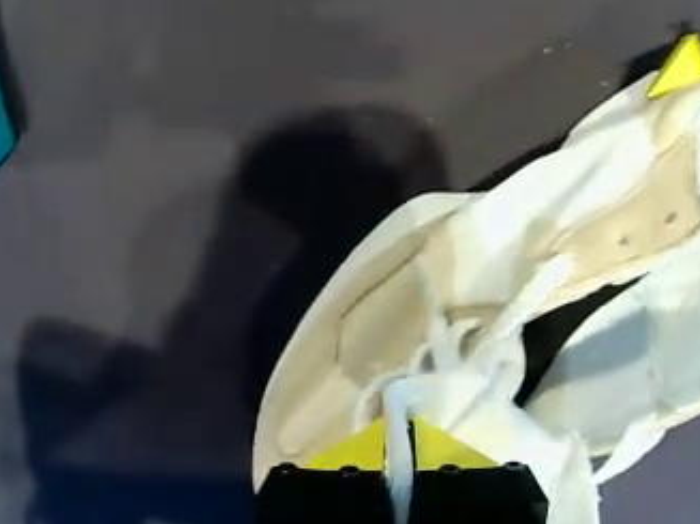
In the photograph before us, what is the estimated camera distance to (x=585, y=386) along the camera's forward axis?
0.165 metres

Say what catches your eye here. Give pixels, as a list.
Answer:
- shoe tongue (403, 401)

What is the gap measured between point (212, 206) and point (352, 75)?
8.3cm

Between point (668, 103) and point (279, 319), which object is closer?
point (668, 103)

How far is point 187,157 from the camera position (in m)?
0.189

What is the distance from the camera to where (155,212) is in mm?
191

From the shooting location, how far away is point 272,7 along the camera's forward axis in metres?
0.183

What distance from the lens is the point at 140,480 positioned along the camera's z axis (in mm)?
205

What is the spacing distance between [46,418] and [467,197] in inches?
9.77

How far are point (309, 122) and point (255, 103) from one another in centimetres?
2.6

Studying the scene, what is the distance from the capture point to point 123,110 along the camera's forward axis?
186mm

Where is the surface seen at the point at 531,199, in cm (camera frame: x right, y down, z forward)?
(5.9, -2.0, 13.8)

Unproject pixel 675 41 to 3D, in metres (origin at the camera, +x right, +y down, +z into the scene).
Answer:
(0.184, -0.128, 0.188)

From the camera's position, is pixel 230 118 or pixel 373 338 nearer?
pixel 373 338

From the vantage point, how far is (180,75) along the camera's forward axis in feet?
0.607

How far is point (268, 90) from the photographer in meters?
0.187

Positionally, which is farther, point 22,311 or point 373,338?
point 22,311

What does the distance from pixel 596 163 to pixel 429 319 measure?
73 millimetres
